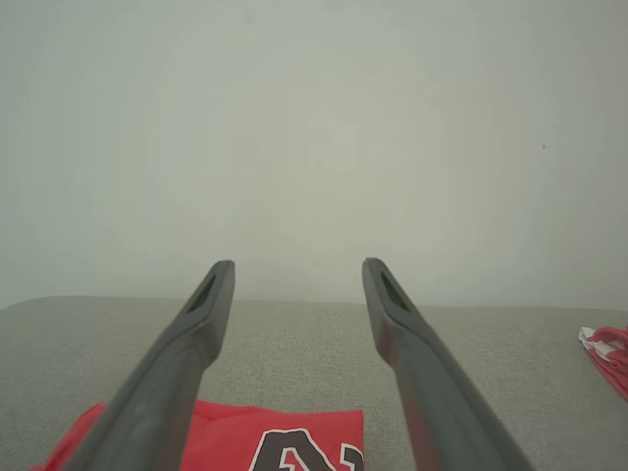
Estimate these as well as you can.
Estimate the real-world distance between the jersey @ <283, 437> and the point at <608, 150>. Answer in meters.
0.634
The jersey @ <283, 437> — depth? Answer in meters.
0.208
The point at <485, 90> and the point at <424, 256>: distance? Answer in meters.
0.287
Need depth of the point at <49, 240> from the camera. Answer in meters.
0.738
